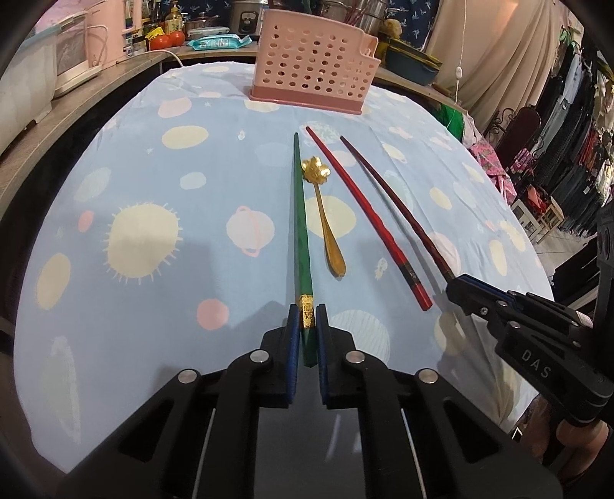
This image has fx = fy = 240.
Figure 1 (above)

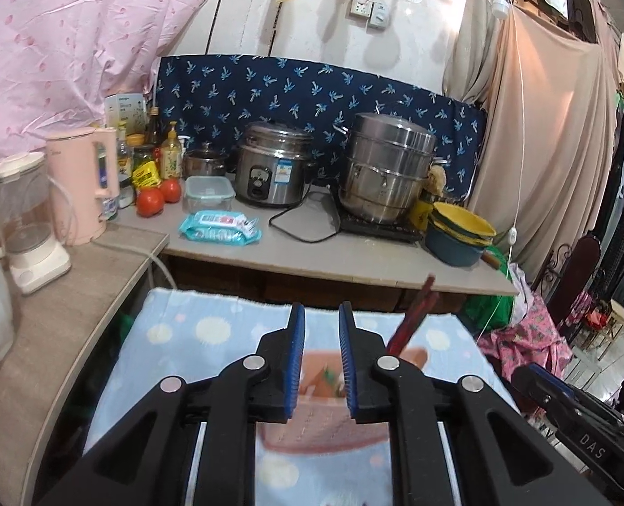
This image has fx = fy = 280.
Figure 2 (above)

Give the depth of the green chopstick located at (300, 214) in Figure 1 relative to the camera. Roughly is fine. 176 millimetres
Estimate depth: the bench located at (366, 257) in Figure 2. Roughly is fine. 736 millimetres
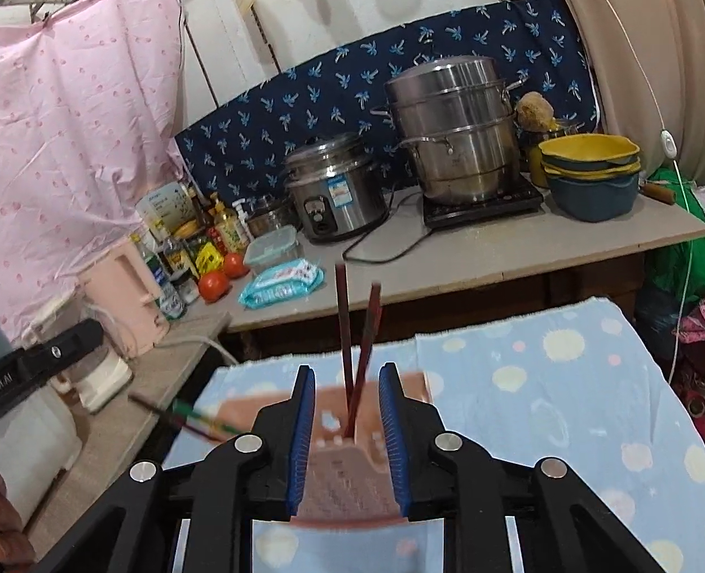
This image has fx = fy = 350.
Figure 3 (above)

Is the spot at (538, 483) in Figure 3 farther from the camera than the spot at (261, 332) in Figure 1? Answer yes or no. no
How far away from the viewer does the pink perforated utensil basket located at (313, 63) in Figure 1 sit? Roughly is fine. 256 millimetres
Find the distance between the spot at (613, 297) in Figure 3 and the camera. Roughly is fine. 657 millimetres
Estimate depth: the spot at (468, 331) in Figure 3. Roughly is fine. 499 millimetres
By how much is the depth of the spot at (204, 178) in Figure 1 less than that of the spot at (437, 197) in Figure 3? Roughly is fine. 599 millimetres
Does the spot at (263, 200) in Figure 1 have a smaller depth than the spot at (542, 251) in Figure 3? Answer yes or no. yes
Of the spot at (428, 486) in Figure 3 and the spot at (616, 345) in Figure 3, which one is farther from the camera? the spot at (616, 345) in Figure 3
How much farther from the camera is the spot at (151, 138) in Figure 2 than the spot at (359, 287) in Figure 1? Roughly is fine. 678 millimetres
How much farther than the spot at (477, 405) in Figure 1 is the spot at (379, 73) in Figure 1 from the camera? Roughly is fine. 469 millimetres
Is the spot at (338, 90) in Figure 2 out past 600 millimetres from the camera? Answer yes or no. yes
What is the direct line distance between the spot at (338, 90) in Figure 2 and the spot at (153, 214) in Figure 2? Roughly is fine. 799 millimetres
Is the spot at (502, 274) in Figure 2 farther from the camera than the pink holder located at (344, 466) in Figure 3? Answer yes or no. yes
